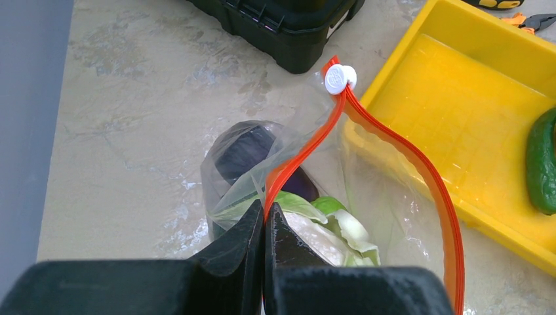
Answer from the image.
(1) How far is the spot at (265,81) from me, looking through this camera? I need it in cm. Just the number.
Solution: 41
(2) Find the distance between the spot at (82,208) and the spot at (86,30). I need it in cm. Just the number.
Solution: 28
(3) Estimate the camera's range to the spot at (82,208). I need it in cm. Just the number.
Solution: 37
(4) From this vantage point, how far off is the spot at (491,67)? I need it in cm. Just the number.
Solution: 40
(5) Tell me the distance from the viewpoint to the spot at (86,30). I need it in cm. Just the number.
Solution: 44
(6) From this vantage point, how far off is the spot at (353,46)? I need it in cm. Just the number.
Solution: 42
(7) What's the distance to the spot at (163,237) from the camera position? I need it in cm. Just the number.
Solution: 35
